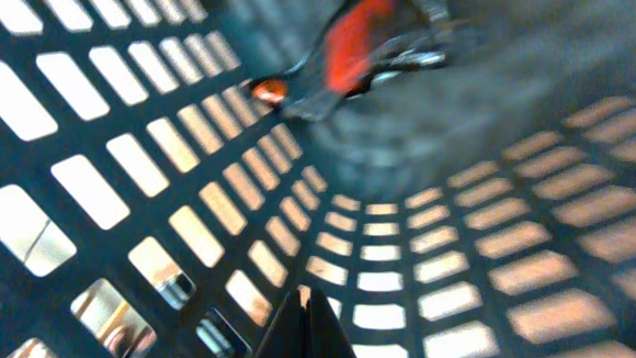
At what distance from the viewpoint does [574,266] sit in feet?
0.53

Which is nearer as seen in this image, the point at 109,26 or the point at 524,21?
the point at 109,26

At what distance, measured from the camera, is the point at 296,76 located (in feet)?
0.81

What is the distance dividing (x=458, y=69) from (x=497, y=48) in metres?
0.02

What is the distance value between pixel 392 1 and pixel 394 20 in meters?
0.01

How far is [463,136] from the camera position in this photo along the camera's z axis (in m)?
0.24

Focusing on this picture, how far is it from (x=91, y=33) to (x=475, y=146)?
23.4cm

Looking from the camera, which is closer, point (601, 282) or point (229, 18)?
point (601, 282)

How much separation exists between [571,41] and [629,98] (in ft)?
0.16

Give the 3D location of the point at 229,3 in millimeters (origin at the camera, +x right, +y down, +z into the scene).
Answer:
(-59, -118, 238)

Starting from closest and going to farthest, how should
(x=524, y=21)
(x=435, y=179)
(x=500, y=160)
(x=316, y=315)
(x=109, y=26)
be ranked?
(x=316, y=315)
(x=109, y=26)
(x=524, y=21)
(x=500, y=160)
(x=435, y=179)

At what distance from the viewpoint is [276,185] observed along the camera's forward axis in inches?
9.41

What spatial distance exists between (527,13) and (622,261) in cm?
14.4

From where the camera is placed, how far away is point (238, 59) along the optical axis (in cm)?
25.2

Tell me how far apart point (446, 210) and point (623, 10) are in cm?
14.6

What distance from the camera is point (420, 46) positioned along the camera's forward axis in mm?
225

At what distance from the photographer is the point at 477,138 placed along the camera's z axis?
0.24 meters

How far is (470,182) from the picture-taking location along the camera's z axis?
0.24 metres

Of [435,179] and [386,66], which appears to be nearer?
[386,66]

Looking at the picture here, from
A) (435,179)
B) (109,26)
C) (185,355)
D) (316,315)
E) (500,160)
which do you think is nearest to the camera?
(316,315)

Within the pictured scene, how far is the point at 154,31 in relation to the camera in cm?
20.0

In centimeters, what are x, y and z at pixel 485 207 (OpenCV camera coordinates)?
(10.2, 1.7, 22.0)

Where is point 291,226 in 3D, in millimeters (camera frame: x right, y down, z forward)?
(-18, 31, 235)
